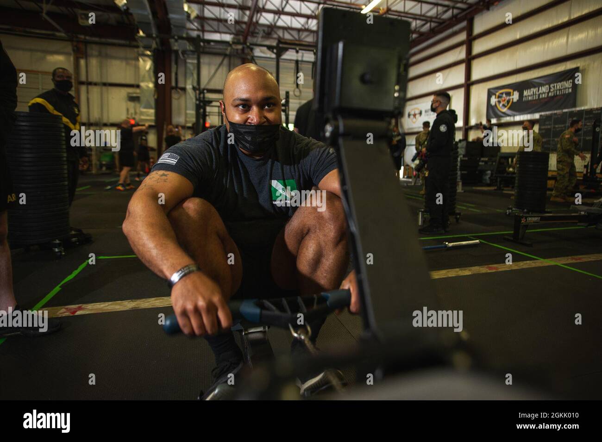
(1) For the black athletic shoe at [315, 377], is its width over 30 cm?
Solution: No
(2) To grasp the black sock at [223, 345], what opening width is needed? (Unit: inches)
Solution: 3.9 in
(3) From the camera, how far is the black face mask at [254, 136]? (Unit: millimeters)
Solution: 1419 mm
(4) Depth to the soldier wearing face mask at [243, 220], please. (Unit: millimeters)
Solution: 1507 mm
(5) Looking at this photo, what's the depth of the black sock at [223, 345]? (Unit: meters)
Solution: 1.280 m
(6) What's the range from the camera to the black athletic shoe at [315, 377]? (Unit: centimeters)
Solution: 117.2 cm
